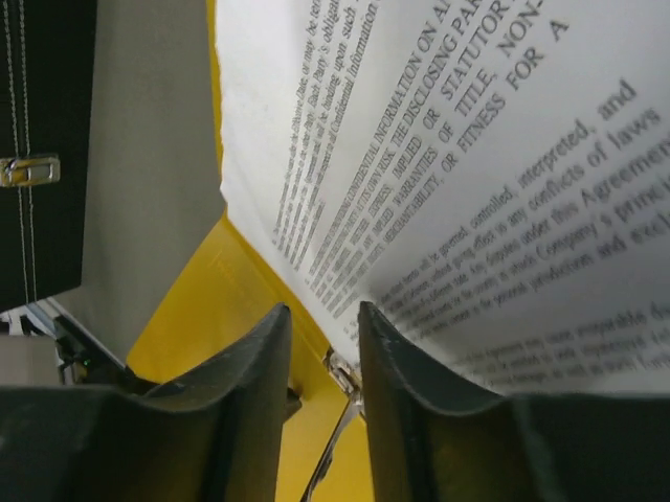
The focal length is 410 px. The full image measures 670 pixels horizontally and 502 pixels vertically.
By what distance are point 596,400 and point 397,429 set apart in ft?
0.129

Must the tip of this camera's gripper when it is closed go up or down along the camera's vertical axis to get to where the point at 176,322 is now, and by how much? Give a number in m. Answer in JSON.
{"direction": "down", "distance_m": 0.037}

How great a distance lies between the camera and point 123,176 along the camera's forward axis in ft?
1.058

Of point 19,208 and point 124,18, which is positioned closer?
point 124,18

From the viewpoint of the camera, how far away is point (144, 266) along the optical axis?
34.6 cm

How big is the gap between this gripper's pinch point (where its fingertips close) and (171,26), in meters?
0.199

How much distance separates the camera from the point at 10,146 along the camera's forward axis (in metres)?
0.298

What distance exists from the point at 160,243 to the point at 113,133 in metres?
0.091

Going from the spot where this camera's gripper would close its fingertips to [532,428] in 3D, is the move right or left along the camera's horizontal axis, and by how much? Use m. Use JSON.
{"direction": "right", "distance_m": 0.019}

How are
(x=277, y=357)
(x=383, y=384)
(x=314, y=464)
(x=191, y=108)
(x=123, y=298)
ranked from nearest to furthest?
(x=383, y=384)
(x=277, y=357)
(x=191, y=108)
(x=314, y=464)
(x=123, y=298)

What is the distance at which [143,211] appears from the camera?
0.319m

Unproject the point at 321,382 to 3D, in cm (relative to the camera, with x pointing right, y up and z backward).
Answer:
(-0.8, -7.9, -25.2)

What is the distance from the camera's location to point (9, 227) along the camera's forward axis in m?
0.342

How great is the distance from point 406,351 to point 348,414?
164 millimetres

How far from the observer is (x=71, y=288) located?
44.6 cm

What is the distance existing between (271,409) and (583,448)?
75 mm

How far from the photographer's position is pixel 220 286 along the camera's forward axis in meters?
0.287

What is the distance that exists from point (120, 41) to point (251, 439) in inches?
11.62

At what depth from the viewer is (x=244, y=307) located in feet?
0.912

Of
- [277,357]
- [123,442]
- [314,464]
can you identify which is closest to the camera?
[123,442]

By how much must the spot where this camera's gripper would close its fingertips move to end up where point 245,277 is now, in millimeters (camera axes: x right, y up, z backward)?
(-54, 5, -118)

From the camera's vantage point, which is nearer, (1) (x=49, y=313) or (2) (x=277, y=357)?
(2) (x=277, y=357)

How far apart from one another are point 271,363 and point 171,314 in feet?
0.911

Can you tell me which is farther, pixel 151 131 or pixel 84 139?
pixel 84 139

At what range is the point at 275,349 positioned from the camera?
0.104 meters

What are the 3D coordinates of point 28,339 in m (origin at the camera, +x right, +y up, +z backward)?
(-0.118, -0.033, -0.157)

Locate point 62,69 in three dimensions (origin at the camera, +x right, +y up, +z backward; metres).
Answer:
(-0.193, 0.131, -0.287)
